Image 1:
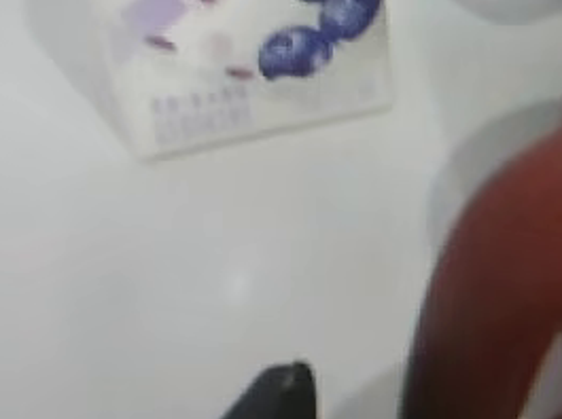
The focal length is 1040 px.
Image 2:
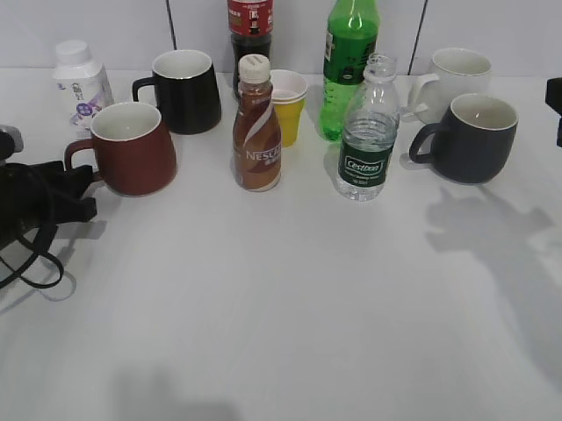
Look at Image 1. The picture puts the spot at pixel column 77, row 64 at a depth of 0.24 meters.
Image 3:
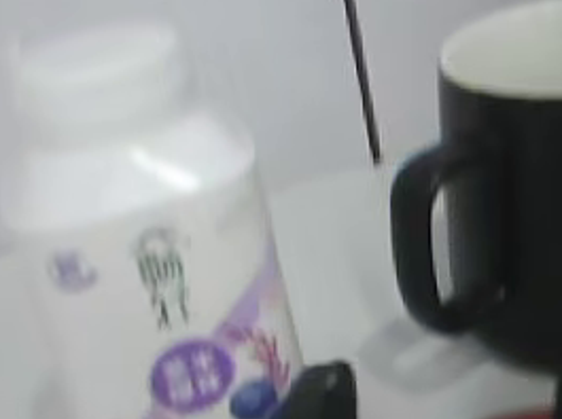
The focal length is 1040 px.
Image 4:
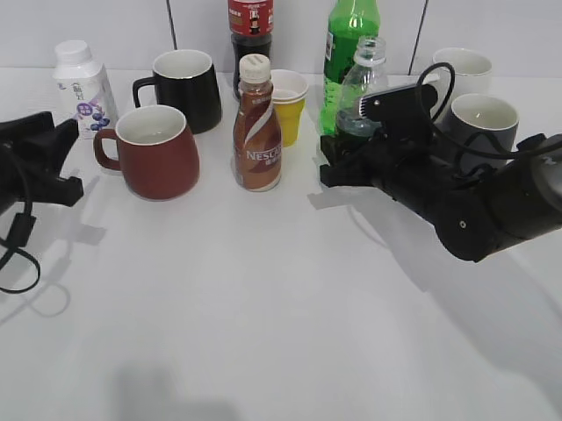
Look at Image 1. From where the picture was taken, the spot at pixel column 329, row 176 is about 0.20 meters away.
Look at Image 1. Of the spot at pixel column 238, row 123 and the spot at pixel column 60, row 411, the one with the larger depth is the spot at pixel column 238, row 123.
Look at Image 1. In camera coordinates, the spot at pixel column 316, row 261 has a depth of 0.18 meters.
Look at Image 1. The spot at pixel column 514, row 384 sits 0.10 meters from the camera.
